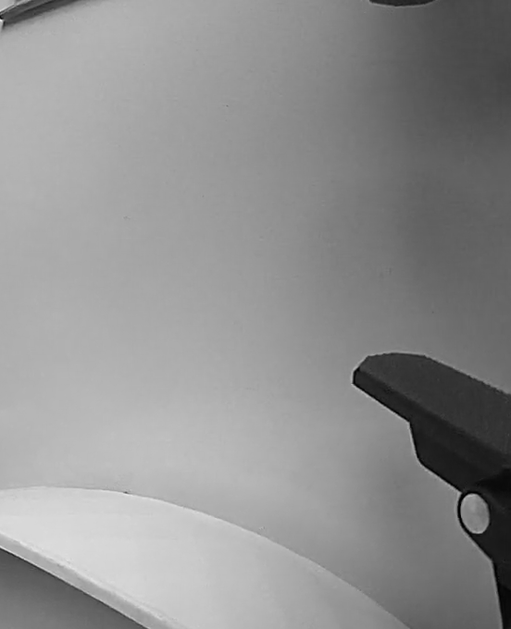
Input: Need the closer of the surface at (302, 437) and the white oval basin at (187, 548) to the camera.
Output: the white oval basin at (187, 548)
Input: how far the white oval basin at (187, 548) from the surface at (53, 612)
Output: 10.2 centimetres
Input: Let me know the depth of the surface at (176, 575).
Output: 12.8 centimetres
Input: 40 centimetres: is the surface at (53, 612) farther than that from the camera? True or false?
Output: false
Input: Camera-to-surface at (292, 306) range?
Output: 17.7 centimetres
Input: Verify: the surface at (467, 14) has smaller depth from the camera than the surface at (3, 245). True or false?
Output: true
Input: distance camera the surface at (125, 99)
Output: 19.2 centimetres
